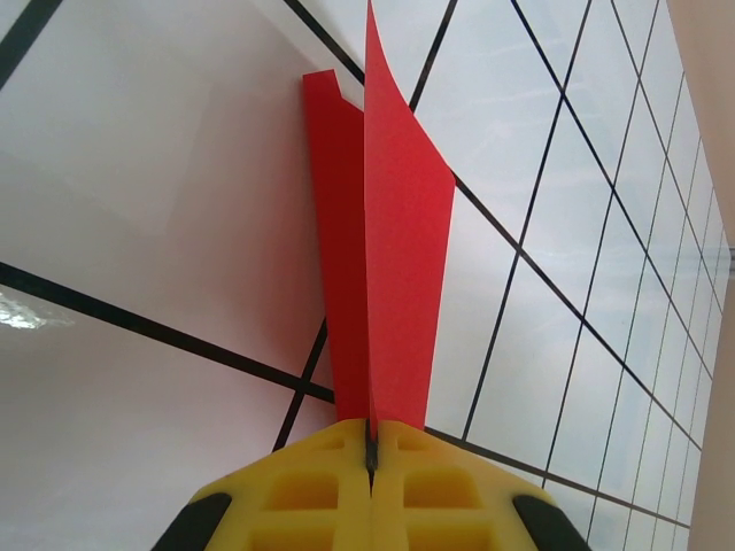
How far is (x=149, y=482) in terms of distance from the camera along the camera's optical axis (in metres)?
0.111

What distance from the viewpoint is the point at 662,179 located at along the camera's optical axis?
1.325 ft

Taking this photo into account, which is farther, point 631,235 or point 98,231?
point 631,235

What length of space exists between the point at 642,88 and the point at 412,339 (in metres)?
0.319

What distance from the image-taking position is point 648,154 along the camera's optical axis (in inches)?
14.69

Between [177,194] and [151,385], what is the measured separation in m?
0.047

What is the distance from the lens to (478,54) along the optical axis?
0.197m

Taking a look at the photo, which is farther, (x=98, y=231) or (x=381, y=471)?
(x=98, y=231)

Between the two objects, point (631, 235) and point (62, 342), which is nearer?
point (62, 342)

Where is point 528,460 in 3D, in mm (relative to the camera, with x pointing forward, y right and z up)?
(253, 92, -103)

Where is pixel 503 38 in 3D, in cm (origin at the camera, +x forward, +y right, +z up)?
(21.1, 6.5, 11.2)

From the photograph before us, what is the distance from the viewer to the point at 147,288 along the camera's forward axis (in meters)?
0.108

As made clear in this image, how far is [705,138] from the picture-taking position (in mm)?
513

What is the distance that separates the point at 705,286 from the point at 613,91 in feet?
1.286

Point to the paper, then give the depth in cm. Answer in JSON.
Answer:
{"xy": [402, 254], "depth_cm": 16.4}

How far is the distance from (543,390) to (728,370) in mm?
608

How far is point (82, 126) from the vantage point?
0.319 ft

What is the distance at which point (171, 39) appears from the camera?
10.9 cm
